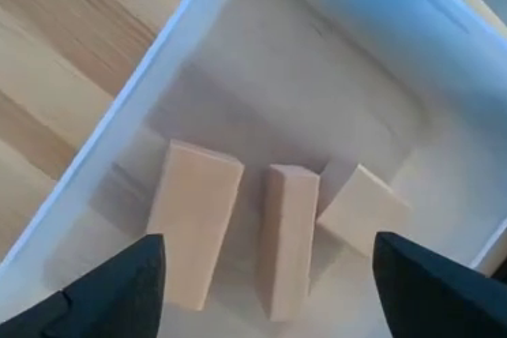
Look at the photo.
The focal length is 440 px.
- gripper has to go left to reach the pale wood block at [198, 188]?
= Yes.
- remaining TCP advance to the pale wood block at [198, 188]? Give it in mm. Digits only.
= 63
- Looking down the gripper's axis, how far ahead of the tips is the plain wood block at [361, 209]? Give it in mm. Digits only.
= 67
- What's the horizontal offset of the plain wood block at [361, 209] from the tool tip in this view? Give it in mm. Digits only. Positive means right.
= 42
